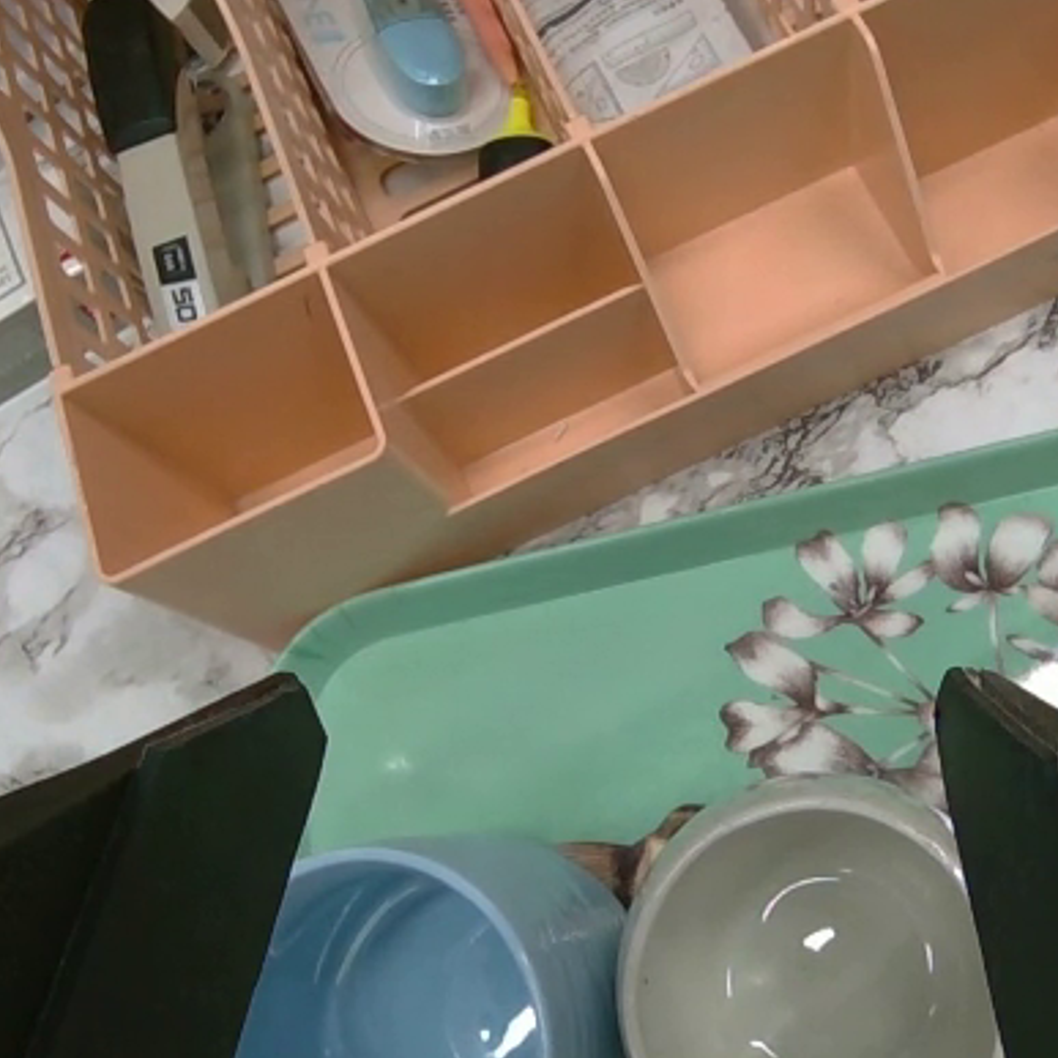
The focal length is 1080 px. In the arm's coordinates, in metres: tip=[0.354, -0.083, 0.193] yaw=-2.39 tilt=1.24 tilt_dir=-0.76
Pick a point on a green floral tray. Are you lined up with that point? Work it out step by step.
Green floral tray: pixel (572, 693)
Going straight down, the gripper lands at: (722, 794)
Error right in the image ≈ -0.057 m
Error up in the image ≈ 0.044 m
Image right, in the arm's axes = (cos(yaw), sin(yaw)) = (cos(-2.39), sin(-2.39)) = (-0.731, -0.683)
Image up, in the arm's axes = (-sin(yaw), cos(yaw)) = (0.683, -0.731)
Move = error right × image right + error up × image up = -0.057 × (-0.731, -0.683) + 0.044 × (0.683, -0.731) = (0.072, 0.007) m
Target = tip + move = (0.354, -0.083) + (0.072, 0.007) = (0.426, -0.076) m
Distance to move = √(0.072² + 0.007²) = 0.072 m
Lined up (within 0.02 m)? 0.072 ≥ 0.02, so no
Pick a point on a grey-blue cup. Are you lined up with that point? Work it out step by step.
Grey-blue cup: pixel (433, 1056)
Going straight down, the gripper lands at: (722, 794)
Error right in the image ≈ -0.098 m
Error up in the image ≈ -0.059 m
Image right, in the arm's axes = (cos(yaw), sin(yaw)) = (cos(-2.39), sin(-2.39)) = (-0.731, -0.683)
Image up, in the arm's axes = (-sin(yaw), cos(yaw)) = (0.683, -0.731)
Move = error right × image right + error up × image up = -0.098 × (-0.731, -0.683) + (-0.059) × (0.683, -0.731) = (0.031, 0.110) m
Target = tip + move = (0.354, -0.083) + (0.031, 0.110) = (0.385, 0.027) m
Distance to move = √(0.031² + 0.110²) = 0.114 m
Lined up (within 0.02 m)? 0.114 ≥ 0.02, so no
